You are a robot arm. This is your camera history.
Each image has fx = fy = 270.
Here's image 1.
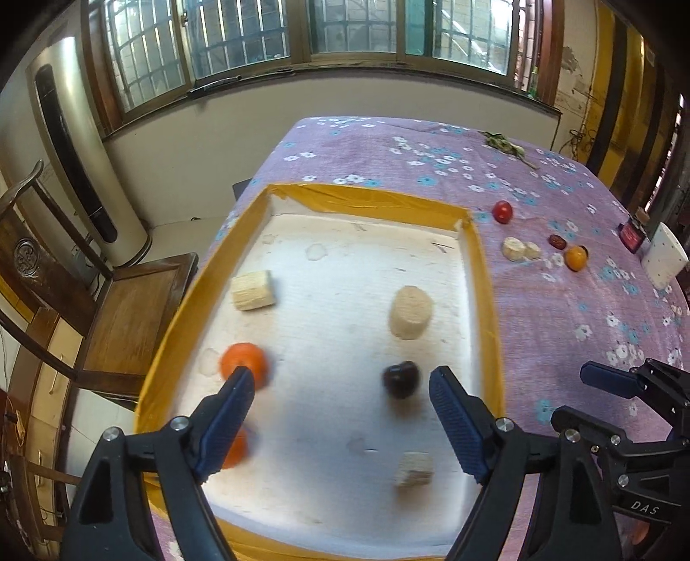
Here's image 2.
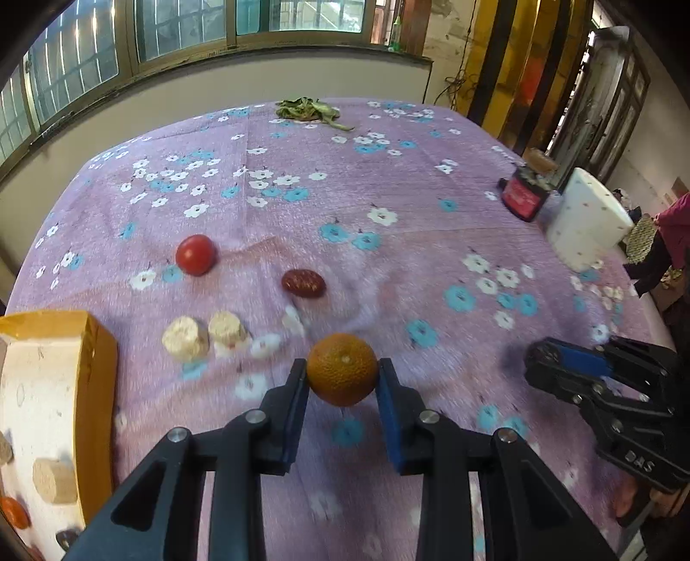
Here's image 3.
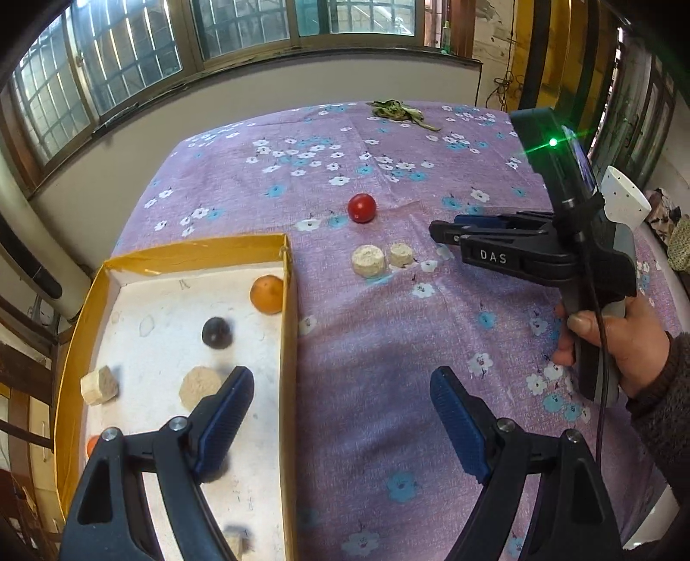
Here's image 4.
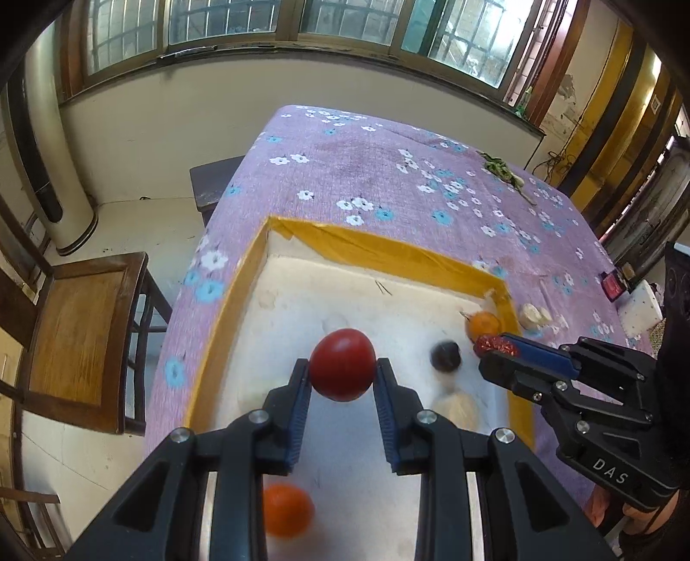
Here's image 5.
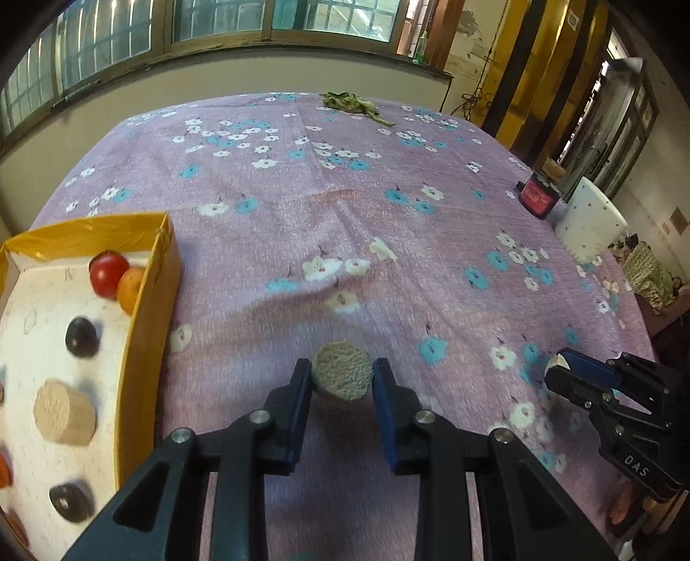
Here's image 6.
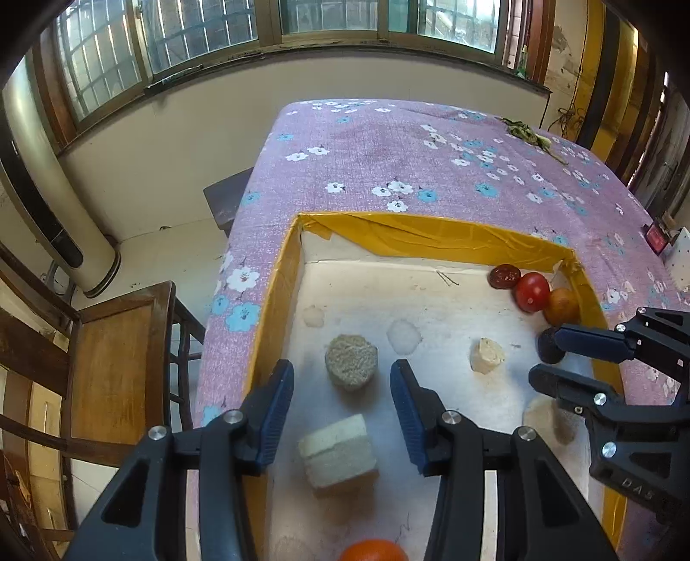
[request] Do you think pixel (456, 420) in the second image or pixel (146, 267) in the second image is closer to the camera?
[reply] Pixel (456, 420) in the second image
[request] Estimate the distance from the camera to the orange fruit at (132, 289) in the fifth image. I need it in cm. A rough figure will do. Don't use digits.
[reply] Twelve centimetres
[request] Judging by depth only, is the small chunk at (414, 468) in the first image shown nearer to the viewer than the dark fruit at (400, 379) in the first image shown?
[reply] Yes
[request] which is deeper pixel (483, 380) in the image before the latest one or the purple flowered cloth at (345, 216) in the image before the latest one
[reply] The purple flowered cloth at (345, 216) in the image before the latest one
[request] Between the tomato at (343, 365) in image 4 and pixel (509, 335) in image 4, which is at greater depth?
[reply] Pixel (509, 335) in image 4
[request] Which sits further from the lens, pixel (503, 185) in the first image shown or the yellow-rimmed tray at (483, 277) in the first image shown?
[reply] Pixel (503, 185) in the first image shown
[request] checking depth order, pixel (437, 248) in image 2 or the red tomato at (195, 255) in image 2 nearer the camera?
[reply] The red tomato at (195, 255) in image 2
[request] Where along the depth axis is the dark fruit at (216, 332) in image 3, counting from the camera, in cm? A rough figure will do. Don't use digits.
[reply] Nineteen centimetres
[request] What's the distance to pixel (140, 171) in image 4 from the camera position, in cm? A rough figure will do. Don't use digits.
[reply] One hundred eight centimetres
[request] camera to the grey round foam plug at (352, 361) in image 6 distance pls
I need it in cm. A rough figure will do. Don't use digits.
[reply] Thirteen centimetres
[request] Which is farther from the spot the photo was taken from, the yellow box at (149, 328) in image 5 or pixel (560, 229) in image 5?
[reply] Pixel (560, 229) in image 5
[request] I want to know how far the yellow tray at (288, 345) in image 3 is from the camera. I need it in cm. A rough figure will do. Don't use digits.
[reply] Seventeen centimetres
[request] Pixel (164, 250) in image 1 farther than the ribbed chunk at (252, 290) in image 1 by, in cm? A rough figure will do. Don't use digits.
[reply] One hundred twenty-six centimetres
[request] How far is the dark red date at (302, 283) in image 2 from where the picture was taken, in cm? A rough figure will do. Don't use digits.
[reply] Seventeen centimetres
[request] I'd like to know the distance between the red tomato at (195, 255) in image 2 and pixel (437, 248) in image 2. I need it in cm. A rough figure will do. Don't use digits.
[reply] Twenty centimetres
